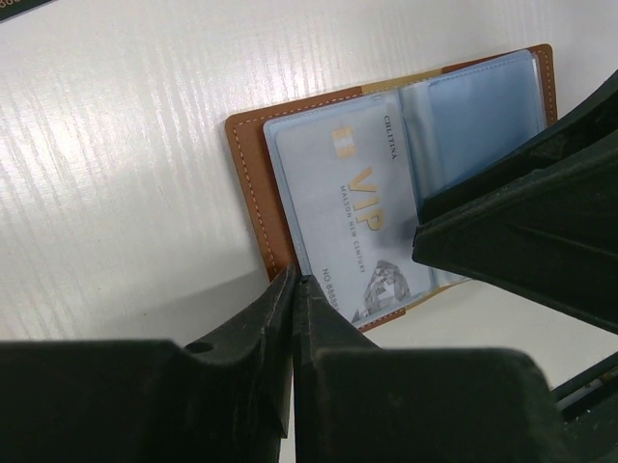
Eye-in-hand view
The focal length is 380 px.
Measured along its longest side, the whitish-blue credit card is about 9 cm.
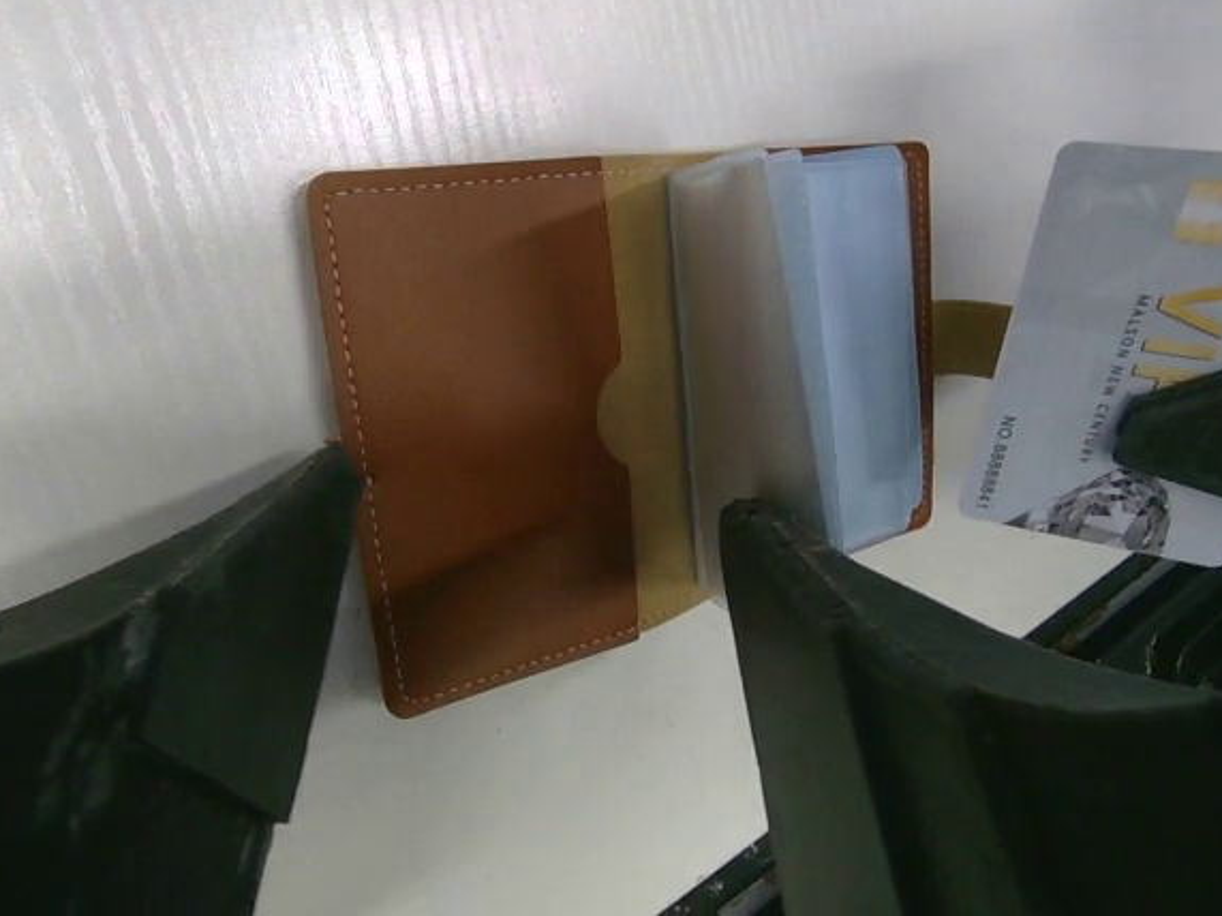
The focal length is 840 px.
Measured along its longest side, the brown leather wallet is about 11 cm.
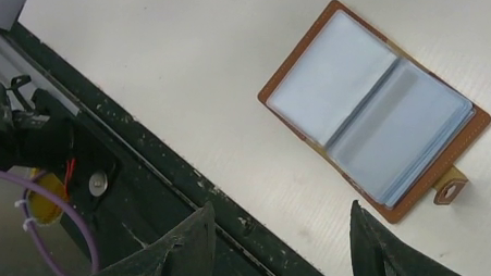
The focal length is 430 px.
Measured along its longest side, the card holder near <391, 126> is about 17 cm.
